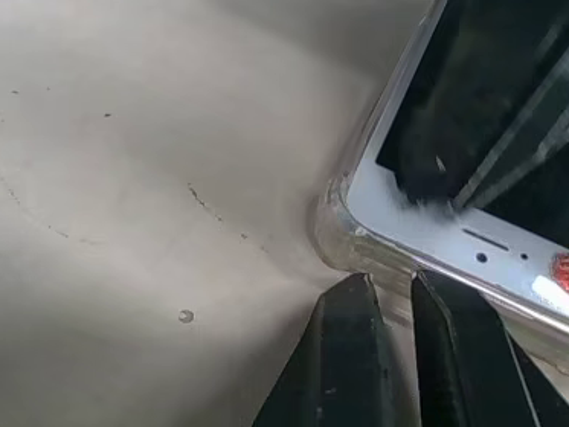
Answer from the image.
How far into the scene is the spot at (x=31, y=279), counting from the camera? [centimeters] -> 9.4 centimeters
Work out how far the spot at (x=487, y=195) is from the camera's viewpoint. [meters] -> 0.105 meters
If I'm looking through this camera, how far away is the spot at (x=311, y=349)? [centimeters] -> 7.9 centimeters
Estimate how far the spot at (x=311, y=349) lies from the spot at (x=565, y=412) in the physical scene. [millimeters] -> 32 millimeters
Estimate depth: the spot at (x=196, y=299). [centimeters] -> 9.7 centimeters
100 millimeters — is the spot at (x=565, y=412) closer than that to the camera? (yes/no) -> yes
